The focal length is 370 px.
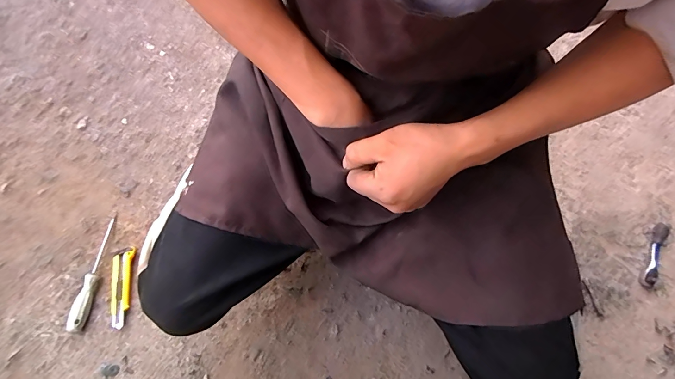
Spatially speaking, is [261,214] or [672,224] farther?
[672,224]

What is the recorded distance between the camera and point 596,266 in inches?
28.64

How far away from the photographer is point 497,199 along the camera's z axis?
42.8 centimetres

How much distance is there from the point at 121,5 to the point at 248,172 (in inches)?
28.78

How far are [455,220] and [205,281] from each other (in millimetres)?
323

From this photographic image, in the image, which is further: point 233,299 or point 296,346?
point 296,346

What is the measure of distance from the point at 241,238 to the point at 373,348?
375 mm

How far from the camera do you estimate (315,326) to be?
707 mm

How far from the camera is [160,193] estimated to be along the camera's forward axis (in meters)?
0.768

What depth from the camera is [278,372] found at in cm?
68.7

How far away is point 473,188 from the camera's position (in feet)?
1.455

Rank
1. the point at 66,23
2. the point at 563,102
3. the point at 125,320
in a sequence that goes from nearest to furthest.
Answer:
the point at 563,102, the point at 125,320, the point at 66,23

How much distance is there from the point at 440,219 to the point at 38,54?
97.7 cm

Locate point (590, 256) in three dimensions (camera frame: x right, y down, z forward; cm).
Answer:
(50.2, 13.3, 73.4)

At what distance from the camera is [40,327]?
0.700 meters

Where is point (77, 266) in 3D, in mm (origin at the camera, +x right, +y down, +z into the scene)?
(-518, 154, 735)

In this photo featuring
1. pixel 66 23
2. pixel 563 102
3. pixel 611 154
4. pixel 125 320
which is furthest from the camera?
pixel 66 23

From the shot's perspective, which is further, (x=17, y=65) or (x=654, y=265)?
(x=17, y=65)

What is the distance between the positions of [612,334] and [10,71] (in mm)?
1391

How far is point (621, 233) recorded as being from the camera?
0.744 m

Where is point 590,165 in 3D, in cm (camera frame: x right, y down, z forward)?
(53.8, -5.2, 78.6)

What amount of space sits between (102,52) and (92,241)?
1.451 ft

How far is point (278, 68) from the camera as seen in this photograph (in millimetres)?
346
